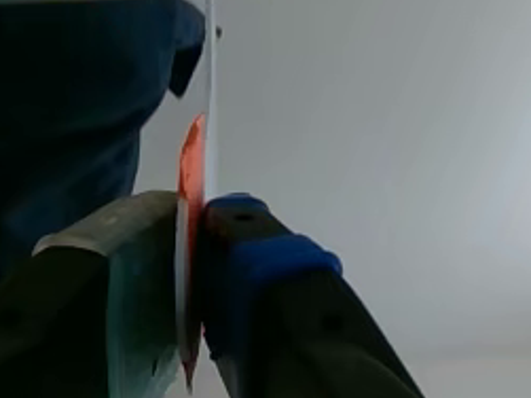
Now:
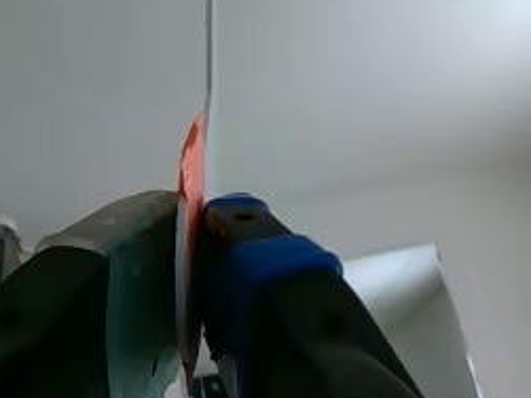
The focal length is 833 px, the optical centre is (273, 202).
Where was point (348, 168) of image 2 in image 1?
[474, 330]
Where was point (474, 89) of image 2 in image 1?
out of view
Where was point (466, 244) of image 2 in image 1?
out of view
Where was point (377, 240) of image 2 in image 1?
out of view
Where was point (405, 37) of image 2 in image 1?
out of view
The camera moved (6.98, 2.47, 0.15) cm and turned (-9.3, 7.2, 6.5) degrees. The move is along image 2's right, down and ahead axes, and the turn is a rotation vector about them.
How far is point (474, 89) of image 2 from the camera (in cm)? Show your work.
Same point in image 1: out of view, so can't triangulate
Depth: about 213.1 cm
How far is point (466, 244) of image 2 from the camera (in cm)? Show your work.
Same point in image 1: out of view, so can't triangulate
Depth: about 263.8 cm
